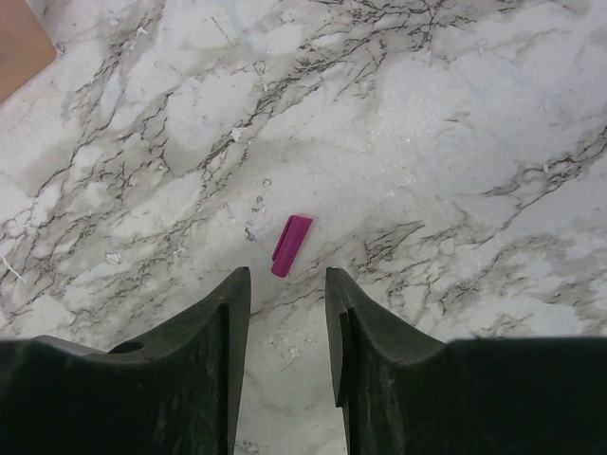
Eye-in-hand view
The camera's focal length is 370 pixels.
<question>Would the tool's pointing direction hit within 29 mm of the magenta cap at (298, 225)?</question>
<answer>No</answer>
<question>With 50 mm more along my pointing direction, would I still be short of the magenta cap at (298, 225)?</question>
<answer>Yes</answer>
